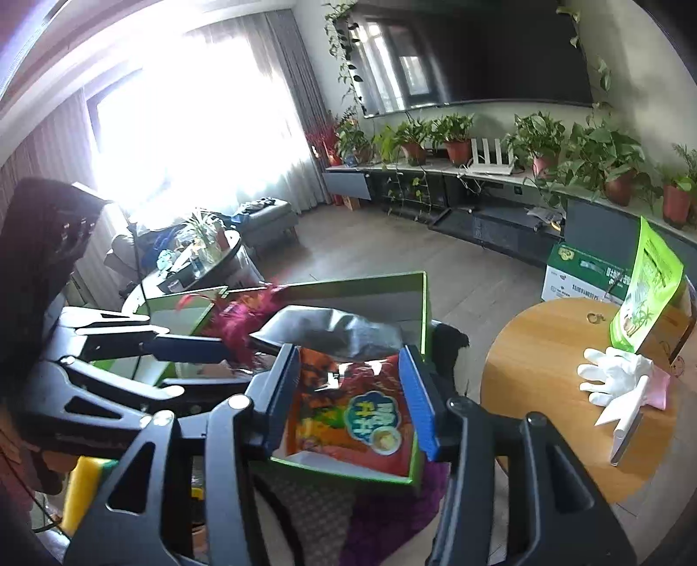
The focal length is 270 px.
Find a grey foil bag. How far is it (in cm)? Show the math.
Position in the image: (331, 331)
Edge pixels: (262, 326), (404, 341)
Size in pixels = √((404 − 262)² + (341 − 326)²) = 143 px
Real size ≈ 13.6 cm
Distance = focal length × real size ÷ size in pixels = 270 × 13.6 ÷ 143 = 25.7 cm
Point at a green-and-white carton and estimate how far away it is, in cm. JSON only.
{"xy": [580, 274], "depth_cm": 64.0}
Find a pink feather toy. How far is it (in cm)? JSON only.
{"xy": [244, 318], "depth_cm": 28.9}
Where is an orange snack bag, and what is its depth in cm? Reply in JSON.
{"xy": [349, 414], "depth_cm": 18.8}
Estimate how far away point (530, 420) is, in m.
0.063
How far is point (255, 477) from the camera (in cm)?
19.2
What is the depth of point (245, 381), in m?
0.125
